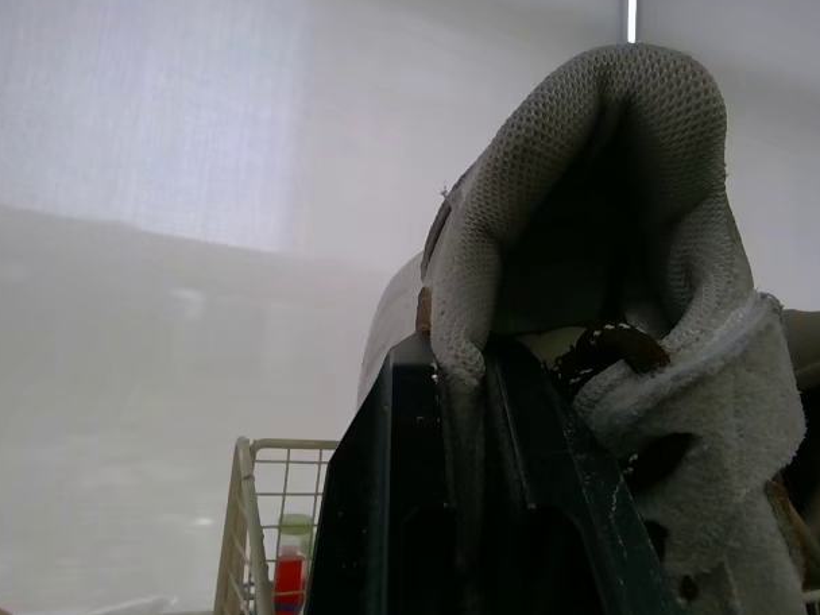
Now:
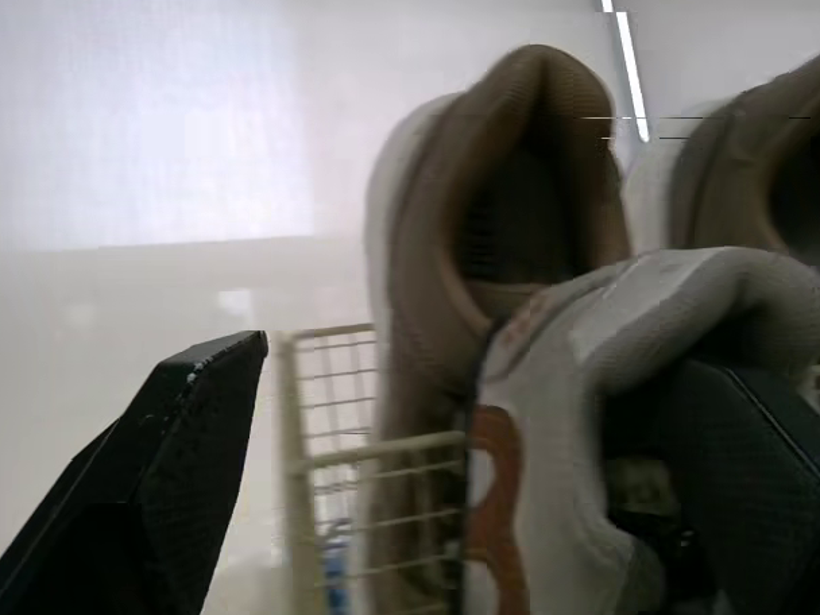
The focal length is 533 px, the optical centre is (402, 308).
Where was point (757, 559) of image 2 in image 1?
on the gripper
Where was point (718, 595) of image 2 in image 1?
on the gripper
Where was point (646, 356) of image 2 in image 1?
on the gripper
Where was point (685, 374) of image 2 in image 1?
on the gripper
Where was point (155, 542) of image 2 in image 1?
on the gripper
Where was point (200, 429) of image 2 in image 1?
on the gripper
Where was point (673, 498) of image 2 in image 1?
on the gripper
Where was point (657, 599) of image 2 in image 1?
on the gripper
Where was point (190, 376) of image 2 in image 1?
on the gripper
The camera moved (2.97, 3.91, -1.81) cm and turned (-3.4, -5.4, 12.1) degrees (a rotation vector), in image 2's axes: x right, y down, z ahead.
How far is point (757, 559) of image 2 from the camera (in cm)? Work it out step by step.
In image 1: it moves with the camera, so can't triangulate
Depth by eye ≈ 6.9 cm
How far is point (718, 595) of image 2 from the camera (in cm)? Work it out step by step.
In image 1: it moves with the camera, so can't triangulate
Depth by eye ≈ 7.8 cm
